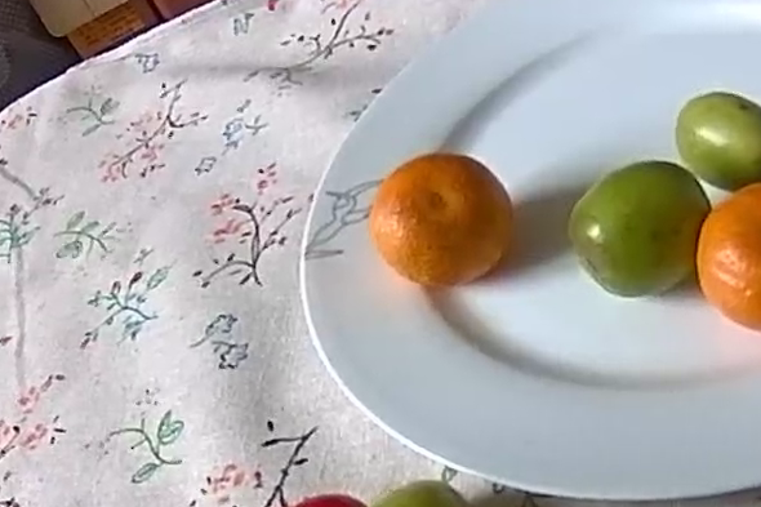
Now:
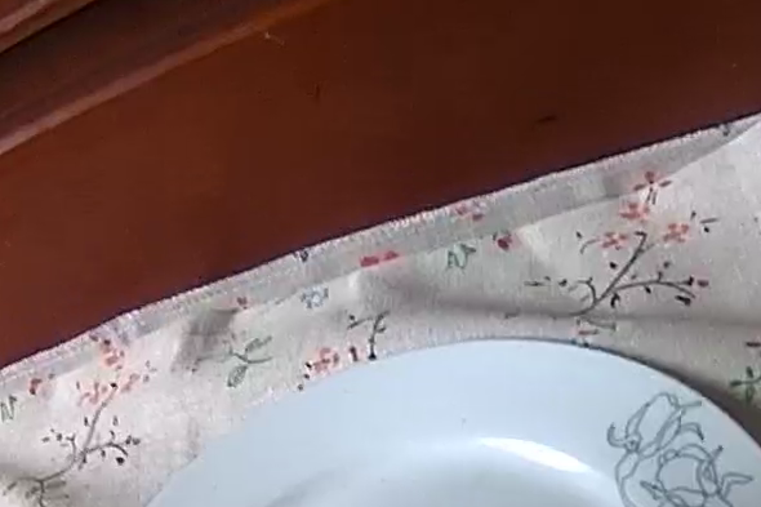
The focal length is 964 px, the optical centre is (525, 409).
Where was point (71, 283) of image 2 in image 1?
out of view
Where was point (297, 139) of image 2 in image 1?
out of view
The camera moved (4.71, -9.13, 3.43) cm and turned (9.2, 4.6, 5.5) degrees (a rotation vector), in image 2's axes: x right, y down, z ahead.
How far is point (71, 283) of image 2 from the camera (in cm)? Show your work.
In image 1: out of view, so can't triangulate
Estimated depth ≈ 33.4 cm
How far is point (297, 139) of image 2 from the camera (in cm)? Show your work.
In image 1: out of view, so can't triangulate
Estimated depth ≈ 30.4 cm
